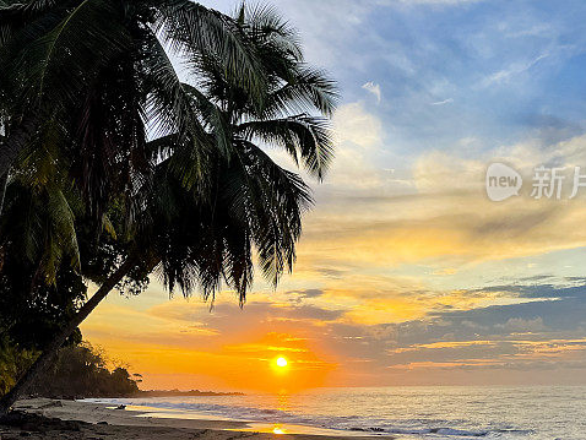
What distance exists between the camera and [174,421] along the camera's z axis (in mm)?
32209

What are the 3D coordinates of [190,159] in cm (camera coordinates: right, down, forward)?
(-168, -99, 1014)

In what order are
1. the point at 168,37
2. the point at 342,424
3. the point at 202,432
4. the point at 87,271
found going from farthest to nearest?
the point at 342,424 > the point at 202,432 > the point at 87,271 > the point at 168,37

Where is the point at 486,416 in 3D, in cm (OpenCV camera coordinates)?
(1246, 1264, 4200)

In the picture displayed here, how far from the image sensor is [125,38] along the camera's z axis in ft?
29.4

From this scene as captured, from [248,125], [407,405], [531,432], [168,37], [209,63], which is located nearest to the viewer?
[168,37]

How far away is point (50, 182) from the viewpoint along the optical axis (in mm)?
10932

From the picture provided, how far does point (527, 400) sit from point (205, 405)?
32927 mm

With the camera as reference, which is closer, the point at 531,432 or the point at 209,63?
the point at 209,63

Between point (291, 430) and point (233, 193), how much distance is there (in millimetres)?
16781

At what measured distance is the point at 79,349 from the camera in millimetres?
77045

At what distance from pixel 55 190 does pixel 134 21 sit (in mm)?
5454

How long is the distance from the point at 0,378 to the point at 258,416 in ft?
73.7

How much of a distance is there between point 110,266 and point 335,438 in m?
10.6

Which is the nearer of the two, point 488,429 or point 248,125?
point 248,125

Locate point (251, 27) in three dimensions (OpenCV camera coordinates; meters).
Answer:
(-0.97, -4.52, 14.37)

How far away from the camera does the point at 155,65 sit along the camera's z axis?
29.9 ft

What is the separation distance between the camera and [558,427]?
32641 mm

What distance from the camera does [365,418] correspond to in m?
41.5

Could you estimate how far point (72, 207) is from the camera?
17853 millimetres

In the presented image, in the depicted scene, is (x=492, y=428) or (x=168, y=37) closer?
(x=168, y=37)

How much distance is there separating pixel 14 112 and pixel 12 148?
3.02 feet

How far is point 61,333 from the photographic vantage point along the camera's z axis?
1279 centimetres
